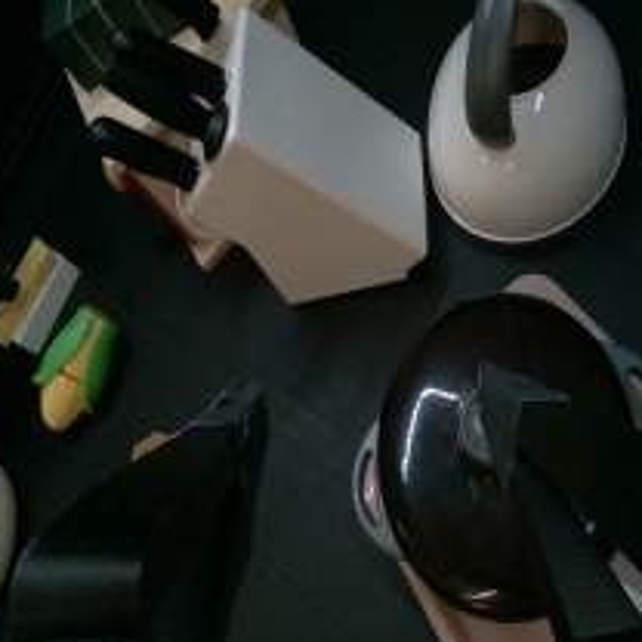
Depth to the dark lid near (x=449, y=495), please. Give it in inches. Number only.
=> 8
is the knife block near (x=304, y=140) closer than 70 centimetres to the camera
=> yes
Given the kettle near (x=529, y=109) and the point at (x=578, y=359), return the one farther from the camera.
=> kettle near (x=529, y=109)
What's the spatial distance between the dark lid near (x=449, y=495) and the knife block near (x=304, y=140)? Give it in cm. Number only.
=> 17
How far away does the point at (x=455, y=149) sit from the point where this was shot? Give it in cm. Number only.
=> 29
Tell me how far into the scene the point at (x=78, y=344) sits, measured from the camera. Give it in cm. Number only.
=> 42
